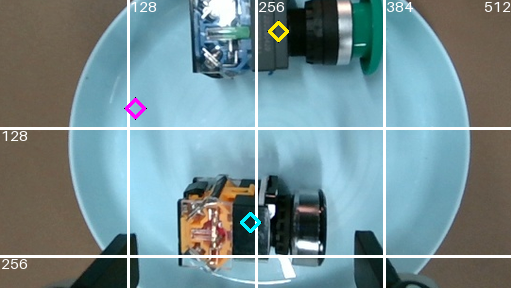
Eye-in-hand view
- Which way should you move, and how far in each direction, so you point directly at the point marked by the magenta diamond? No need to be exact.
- Left 58 mm / up 57 mm
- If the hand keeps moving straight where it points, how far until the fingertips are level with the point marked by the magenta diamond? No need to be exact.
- Approx. 24 mm
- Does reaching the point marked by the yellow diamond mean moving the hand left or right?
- Right
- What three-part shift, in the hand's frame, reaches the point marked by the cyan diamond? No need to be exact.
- Right 1 mm / up 8 mm / back 0 mm
